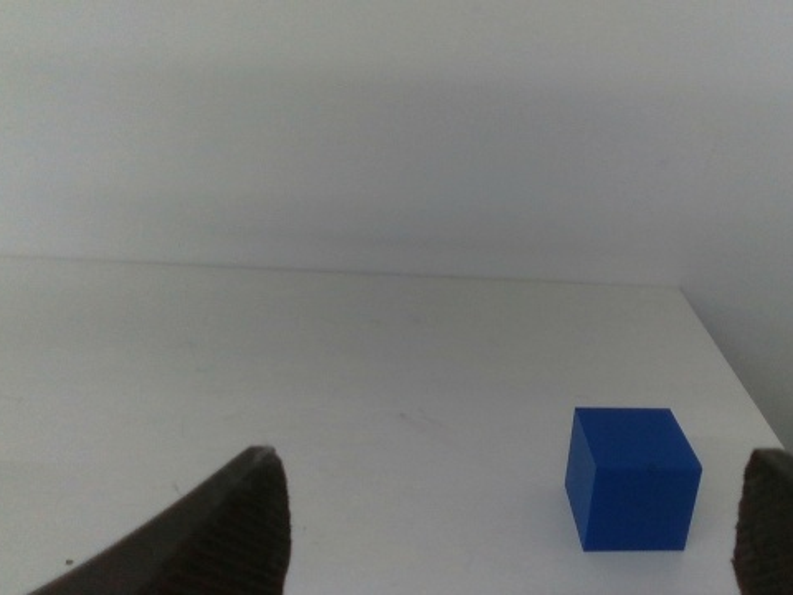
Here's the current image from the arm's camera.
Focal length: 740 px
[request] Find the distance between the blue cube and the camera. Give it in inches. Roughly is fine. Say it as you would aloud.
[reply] Thirteen inches
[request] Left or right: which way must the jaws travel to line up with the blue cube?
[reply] Right
